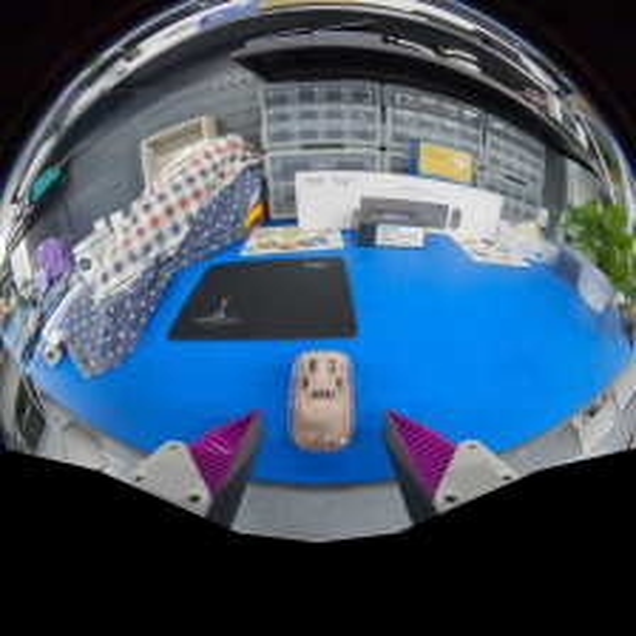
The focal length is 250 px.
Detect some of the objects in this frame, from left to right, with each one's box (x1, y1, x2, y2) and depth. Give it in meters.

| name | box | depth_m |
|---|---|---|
| checkered cloth | [62, 159, 264, 378] | 0.526 |
| checkered cloth | [94, 136, 258, 301] | 0.378 |
| beige storage basket | [142, 116, 219, 185] | 0.558 |
| black mouse pad | [168, 258, 358, 341] | 0.365 |
| colorful paper sheet | [241, 227, 344, 256] | 0.535 |
| clear plastic drawer cabinet | [264, 148, 380, 219] | 0.521 |
| beige computer mouse | [290, 349, 355, 451] | 0.227 |
| white keyboard box | [295, 170, 503, 241] | 0.516 |
| small black box | [355, 210, 429, 247] | 0.463 |
| clear plastic drawer cabinet | [383, 150, 480, 187] | 0.499 |
| yellow box | [412, 139, 474, 185] | 0.433 |

